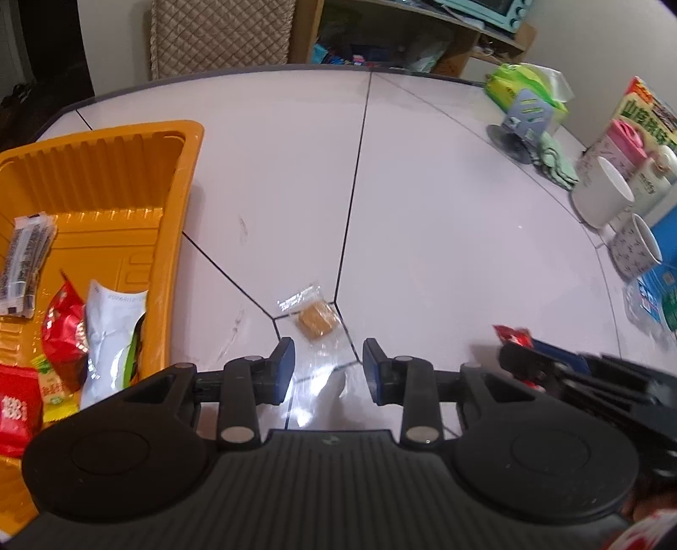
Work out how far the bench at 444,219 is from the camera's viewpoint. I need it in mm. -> 287 mm.
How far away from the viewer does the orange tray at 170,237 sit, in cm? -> 14.7 cm.
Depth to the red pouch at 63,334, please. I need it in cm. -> 13.1 cm.
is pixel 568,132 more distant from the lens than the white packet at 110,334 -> Yes.
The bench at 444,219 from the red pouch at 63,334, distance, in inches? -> 12.5 in.
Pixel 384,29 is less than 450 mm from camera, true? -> No.
